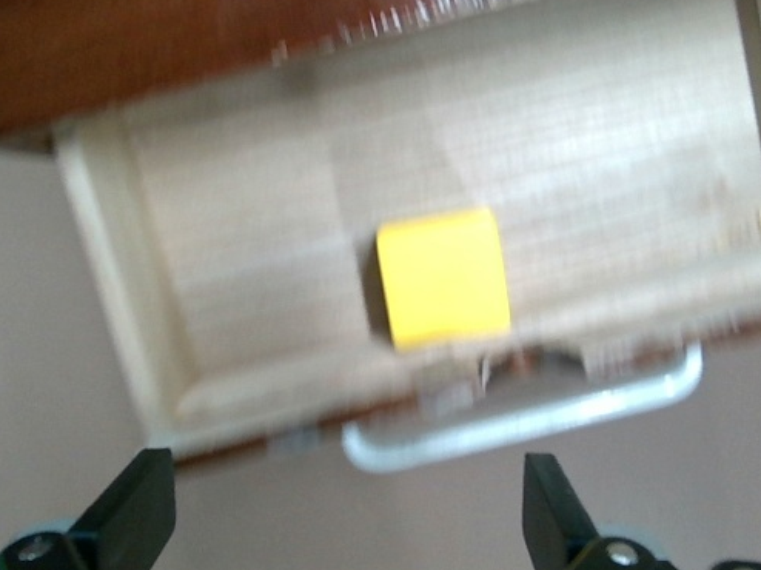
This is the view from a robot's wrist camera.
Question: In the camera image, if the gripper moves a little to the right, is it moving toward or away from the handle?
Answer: toward

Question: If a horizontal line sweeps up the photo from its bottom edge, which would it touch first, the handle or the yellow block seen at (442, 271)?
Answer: the handle

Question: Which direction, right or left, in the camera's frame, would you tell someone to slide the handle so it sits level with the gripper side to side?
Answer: left

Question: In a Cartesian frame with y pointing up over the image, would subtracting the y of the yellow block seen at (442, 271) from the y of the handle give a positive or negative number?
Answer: negative

